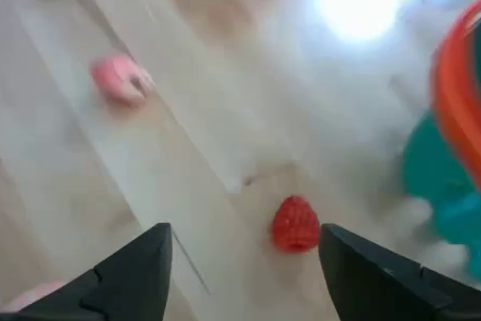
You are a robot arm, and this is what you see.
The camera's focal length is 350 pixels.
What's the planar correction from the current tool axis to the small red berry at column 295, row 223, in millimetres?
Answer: 24 mm to the right, 20 mm down
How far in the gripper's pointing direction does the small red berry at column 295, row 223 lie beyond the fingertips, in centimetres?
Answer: 5.0 cm
